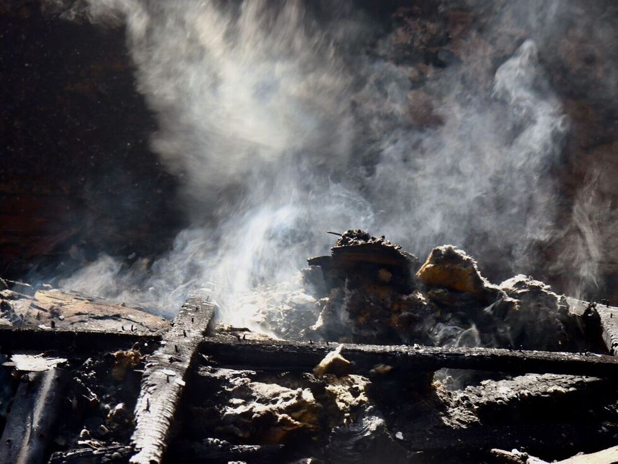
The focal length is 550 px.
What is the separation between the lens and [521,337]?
13.4ft

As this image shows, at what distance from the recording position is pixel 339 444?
2.79 meters

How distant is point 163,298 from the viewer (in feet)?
18.1

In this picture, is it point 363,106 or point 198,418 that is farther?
point 363,106

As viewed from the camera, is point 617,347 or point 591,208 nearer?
point 617,347

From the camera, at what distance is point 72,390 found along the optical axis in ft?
9.74

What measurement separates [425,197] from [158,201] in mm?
3703

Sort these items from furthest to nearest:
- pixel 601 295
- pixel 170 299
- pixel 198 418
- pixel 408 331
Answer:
pixel 601 295, pixel 170 299, pixel 408 331, pixel 198 418

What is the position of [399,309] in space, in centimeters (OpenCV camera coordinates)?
(70, 60, 421)

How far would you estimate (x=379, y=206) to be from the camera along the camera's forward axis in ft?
24.3

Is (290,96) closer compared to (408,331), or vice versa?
(408,331)

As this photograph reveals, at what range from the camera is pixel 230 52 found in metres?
7.40

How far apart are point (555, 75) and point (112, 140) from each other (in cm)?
615

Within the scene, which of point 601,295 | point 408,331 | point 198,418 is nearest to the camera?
point 198,418

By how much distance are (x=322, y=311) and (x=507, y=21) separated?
543cm

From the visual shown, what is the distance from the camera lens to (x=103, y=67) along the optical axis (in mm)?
7188

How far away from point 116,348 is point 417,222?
15.8 feet

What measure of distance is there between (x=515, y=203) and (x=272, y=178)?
3.35 metres

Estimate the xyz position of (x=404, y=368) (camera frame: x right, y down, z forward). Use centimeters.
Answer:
(55, 79, 316)

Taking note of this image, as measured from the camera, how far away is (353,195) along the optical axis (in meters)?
7.52

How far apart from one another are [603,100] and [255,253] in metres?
5.13

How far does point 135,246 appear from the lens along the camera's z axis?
7.49 m

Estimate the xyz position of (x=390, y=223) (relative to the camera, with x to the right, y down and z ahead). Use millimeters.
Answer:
(1084, -113, 7243)
